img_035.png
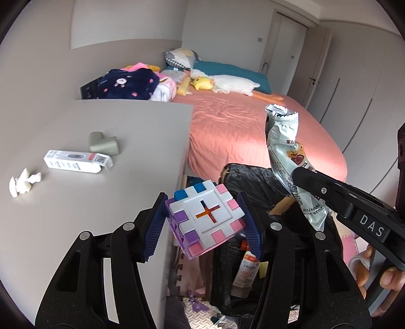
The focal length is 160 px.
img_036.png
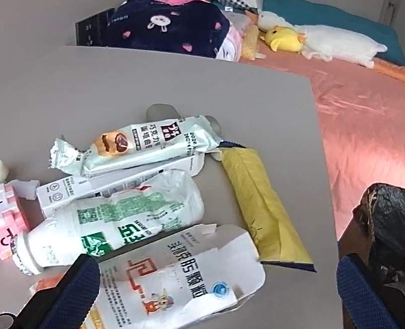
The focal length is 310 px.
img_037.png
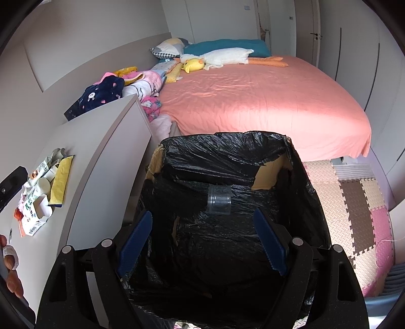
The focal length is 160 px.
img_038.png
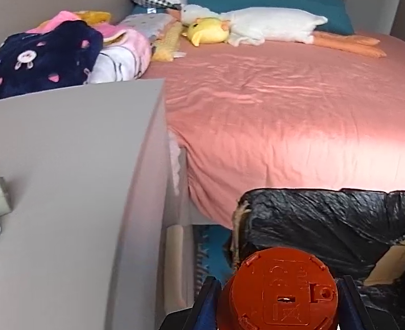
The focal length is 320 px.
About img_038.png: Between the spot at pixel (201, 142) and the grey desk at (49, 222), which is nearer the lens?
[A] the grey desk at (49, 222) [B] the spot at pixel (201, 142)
A
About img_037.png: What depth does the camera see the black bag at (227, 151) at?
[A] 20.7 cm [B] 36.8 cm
B
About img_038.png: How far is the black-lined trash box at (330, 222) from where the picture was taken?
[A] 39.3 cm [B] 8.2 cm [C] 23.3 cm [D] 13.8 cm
A
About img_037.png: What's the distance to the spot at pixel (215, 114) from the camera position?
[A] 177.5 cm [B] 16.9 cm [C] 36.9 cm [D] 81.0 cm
D
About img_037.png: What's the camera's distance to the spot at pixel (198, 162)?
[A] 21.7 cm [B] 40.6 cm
B
